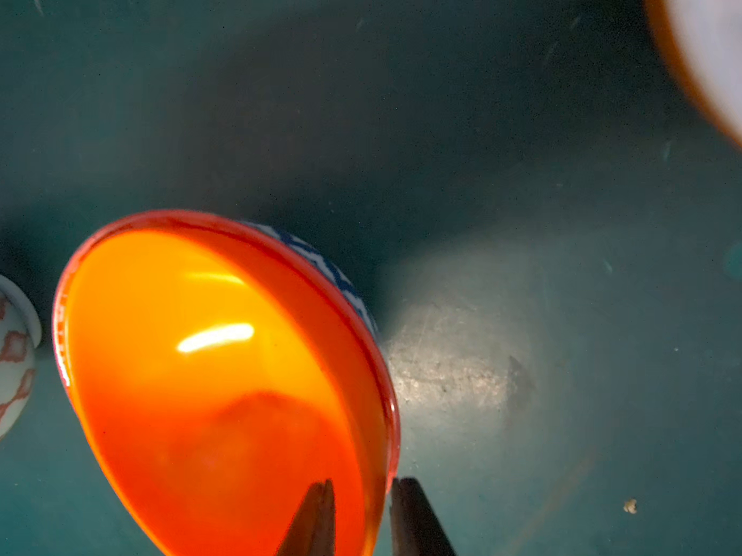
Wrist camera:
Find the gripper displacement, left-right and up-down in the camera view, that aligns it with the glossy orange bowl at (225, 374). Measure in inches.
You'd go 2 in left and 0 in up.
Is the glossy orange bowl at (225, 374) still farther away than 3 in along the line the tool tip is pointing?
No
